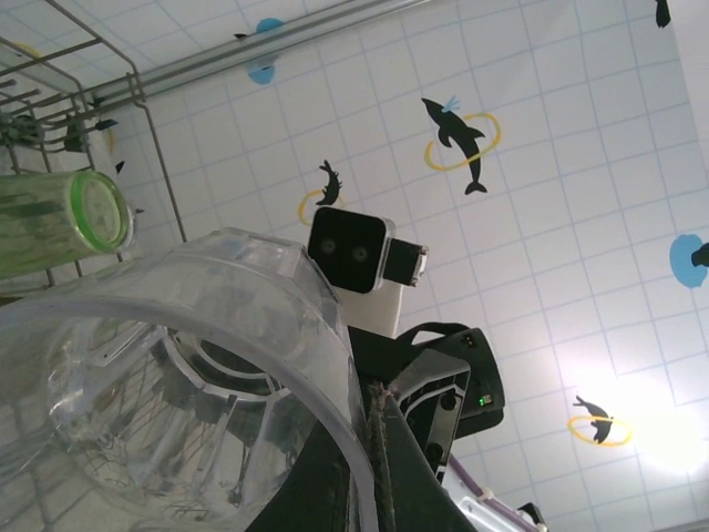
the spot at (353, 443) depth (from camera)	3.1 inches
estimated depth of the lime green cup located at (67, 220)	11.4 inches
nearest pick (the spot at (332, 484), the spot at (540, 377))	the spot at (332, 484)
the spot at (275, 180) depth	29.9 inches
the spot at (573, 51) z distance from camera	28.2 inches
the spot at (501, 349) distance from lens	30.3 inches
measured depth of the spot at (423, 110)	29.0 inches
